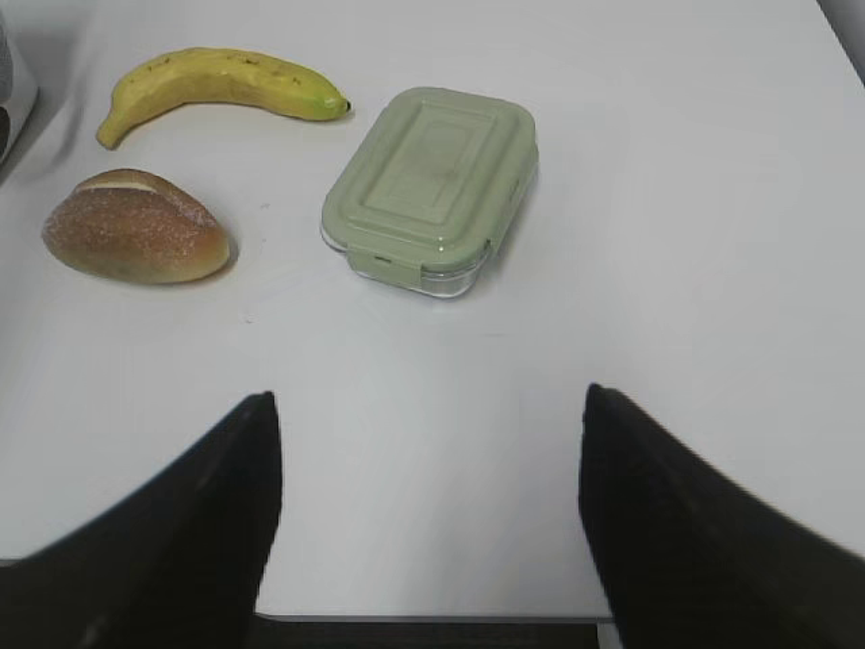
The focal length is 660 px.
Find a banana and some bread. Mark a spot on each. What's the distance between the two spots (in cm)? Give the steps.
Banana: at (218, 84), depth ≈ 51.6 cm
Bread: at (133, 227), depth ≈ 39.1 cm
Gap across the image ≈ 12.5 cm
Depth gap = 51.6 - 39.1 = 12.5 cm
Straight-line distance = sqrt(gap across the image^2 + depth gap^2) = sqrt(12.5^2 + 12.5^2) = 17.7 cm
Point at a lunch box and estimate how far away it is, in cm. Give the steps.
Location: (433, 187)
Edge pixels: (359, 147), (512, 228)
Apparent size = sqrt((512 - 359)^2 + (228 - 147)^2) = 173 px
True size ≈ 10.6 cm
Depth = focal length * true size / apparent size = 660 * 10.6 / 173 = 40.4 cm
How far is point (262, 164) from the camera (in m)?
0.493
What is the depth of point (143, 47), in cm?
58.9
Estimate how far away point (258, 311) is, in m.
0.418
